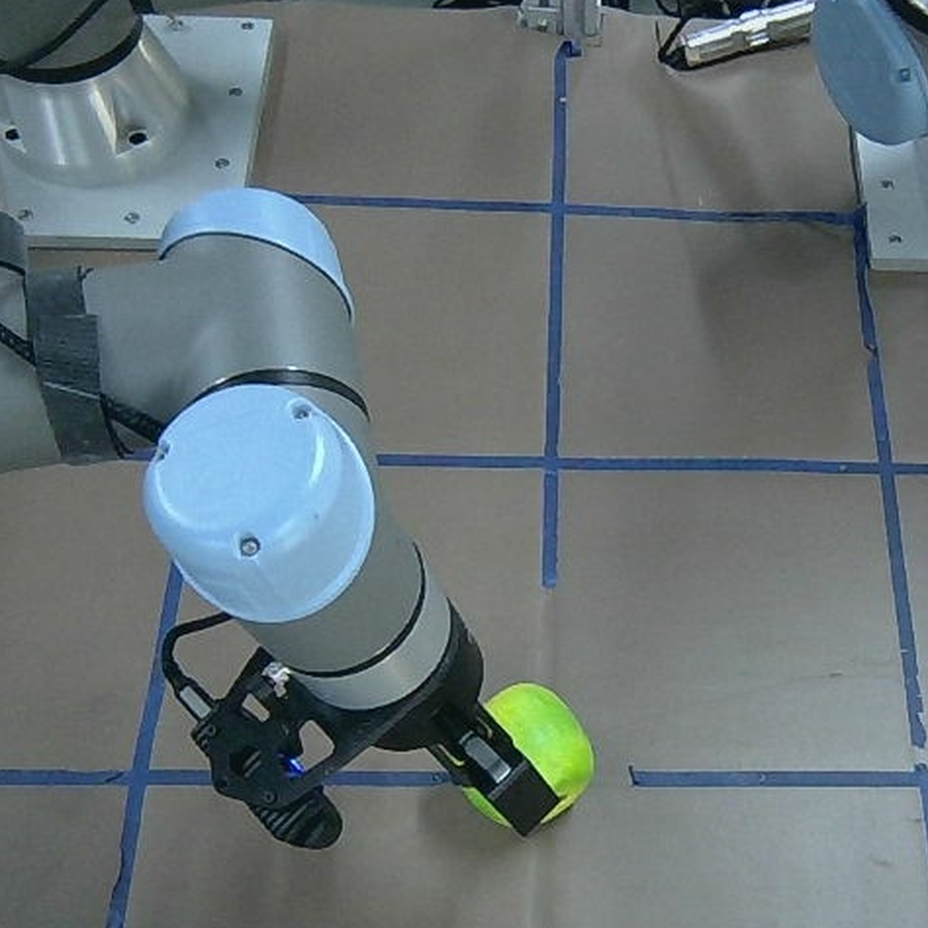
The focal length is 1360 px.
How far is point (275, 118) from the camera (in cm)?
113.1
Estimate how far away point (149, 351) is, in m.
0.538
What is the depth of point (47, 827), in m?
0.826
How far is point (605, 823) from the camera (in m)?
0.838
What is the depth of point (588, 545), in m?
0.941
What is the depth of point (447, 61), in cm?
116.9
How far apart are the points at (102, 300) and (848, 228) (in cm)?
68.6
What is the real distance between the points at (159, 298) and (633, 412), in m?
0.487
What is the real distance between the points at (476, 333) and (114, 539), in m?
0.299
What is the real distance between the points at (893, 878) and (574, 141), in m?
0.656
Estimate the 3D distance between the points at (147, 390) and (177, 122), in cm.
63.6
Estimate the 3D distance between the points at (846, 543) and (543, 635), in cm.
22.1
